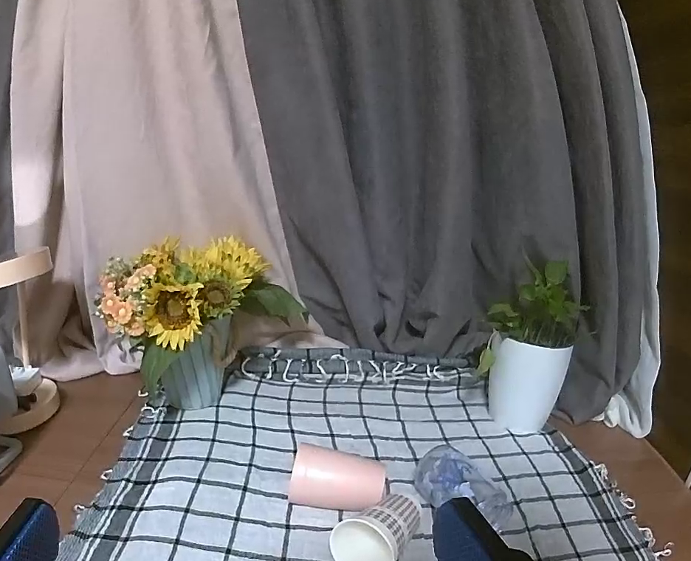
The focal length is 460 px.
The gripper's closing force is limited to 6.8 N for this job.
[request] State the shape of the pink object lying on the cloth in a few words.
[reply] Roughly cylindrical
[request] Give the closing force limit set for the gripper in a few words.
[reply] 6.8 N
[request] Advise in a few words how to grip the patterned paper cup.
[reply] Gently, to avoid crushing it
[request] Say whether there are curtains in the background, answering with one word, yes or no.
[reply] Yes
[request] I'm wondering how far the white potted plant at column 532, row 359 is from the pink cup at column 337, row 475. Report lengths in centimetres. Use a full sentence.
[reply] Measured in 3D, the distance from the pink cup at column 337, row 475 to the white potted plant at column 532, row 359 is 35.7cm.
